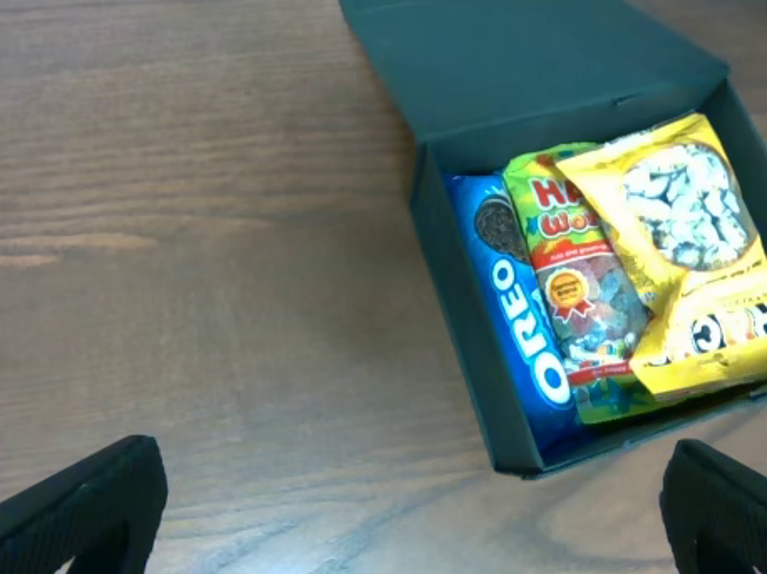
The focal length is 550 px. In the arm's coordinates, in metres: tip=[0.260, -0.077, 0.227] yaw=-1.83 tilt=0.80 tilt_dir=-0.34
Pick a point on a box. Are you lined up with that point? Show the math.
Box: at (523, 62)
Going straight down, the gripper lands at: (370, 464)
Offset right in the image ~ 0.089 m
Offset up in the image ~ 0.246 m
Image right, in the arm's axes = (cos(yaw), sin(yaw)) = (cos(-1.83), sin(-1.83)) = (-0.256, -0.967)
Image up, in the arm's axes = (-sin(yaw), cos(yaw)) = (0.967, -0.256)
Move = offset right * image right + offset up * image up = 0.089 * (-0.256, -0.967) + 0.246 * (0.967, -0.256) = (0.215, -0.149) m
Target = tip + move = (0.260, -0.077) + (0.215, -0.149) = (0.475, -0.226) m
Length of the move = sqrt(0.215**2 + (-0.149)**2) = 0.262 m
Lined up (within 0.02 m)? 0.262 >= 0.02, so no
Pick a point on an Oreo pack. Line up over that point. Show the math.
Oreo pack: at (489, 225)
Going straight down, the gripper lands at: (370, 464)
Offset right in the image ~ 0.065 m
Offset up in the image ~ 0.135 m
Image right, in the arm's axes = (cos(yaw), sin(yaw)) = (cos(-1.83), sin(-1.83)) = (-0.256, -0.967)
Image up, in the arm's axes = (-sin(yaw), cos(yaw)) = (0.967, -0.256)
Move = offset right * image right + offset up * image up = 0.065 * (-0.256, -0.967) + 0.135 * (0.967, -0.256) = (0.114, -0.097) m
Target = tip + move = (0.260, -0.077) + (0.114, -0.097) = (0.374, -0.174) m
Length of the move = sqrt(0.114**2 + (-0.097)**2) = 0.150 m
Already lined up (within 0.02 m)? 0.150 >= 0.02, so no
